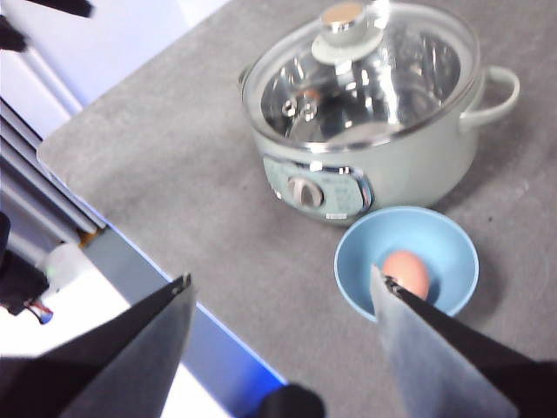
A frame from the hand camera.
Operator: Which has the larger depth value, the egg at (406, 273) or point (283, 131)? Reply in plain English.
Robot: For the egg at (406, 273) versus point (283, 131), the deeper object is point (283, 131).
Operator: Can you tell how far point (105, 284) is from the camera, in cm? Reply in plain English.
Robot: From where the picture was taken, point (105, 284) is about 49.4 centimetres away.
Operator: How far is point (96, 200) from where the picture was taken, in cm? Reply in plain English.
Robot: The camera is separated from point (96, 200) by 59.7 centimetres.
